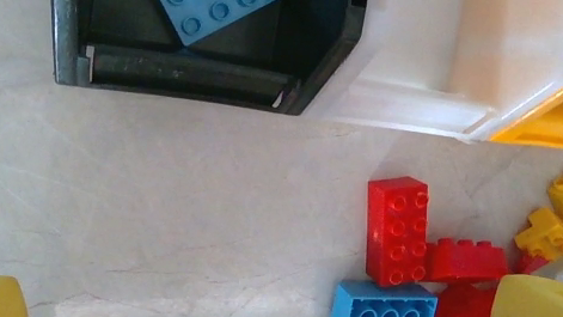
Operator: Going sideways, which direction moves the gripper toward the red lego at (396, 254): right or left?
Robot: Right.
Operator: gripper right or left of the blue lego at (369, 314)?
Robot: Left.
Operator: If someone slid the red lego at (396, 254) over to the blue lego at (369, 314), would it travel up or down in the frame?
Robot: Down.
